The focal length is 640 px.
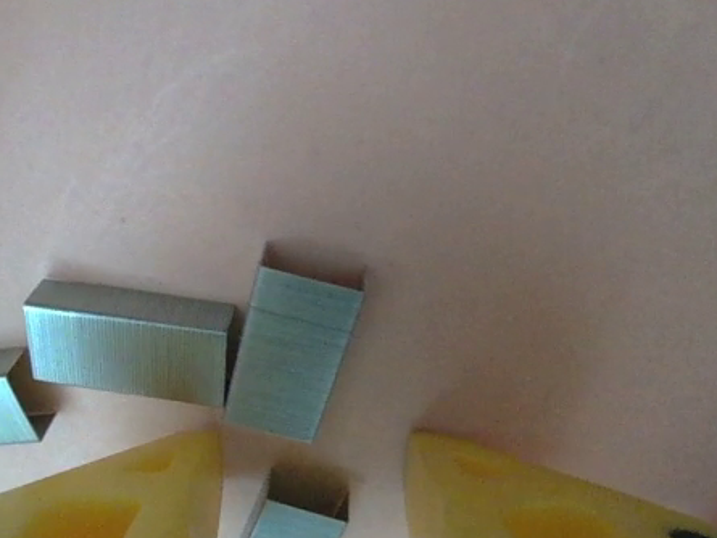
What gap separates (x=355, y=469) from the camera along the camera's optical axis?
94mm

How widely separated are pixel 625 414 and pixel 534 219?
0.032m

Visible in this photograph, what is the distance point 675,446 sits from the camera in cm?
8.9

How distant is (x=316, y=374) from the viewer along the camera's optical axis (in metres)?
0.077

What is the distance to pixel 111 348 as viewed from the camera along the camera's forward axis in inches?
3.04

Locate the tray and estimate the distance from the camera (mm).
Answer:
(519,137), 67 mm

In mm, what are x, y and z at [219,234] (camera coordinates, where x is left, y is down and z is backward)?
(17, -4, -75)

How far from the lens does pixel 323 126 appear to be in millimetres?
68

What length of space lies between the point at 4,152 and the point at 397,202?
0.046 meters

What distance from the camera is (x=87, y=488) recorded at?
7.1cm

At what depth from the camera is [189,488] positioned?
0.073 meters

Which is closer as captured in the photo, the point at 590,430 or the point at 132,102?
the point at 132,102

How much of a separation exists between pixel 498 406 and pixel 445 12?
0.051 meters

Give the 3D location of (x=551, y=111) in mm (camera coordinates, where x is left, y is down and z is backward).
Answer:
(-20, -16, -66)

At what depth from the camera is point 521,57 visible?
6.3 centimetres

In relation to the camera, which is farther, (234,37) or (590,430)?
(590,430)

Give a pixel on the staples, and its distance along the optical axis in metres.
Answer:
(129, 342), 0.077 metres

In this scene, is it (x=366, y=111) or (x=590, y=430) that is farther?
(x=590, y=430)
